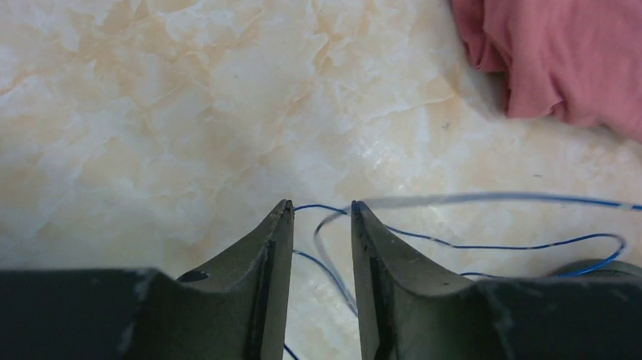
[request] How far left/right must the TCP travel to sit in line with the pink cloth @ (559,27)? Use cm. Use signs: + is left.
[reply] -14.6
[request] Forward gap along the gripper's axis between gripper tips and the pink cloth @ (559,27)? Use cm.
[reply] 12.2
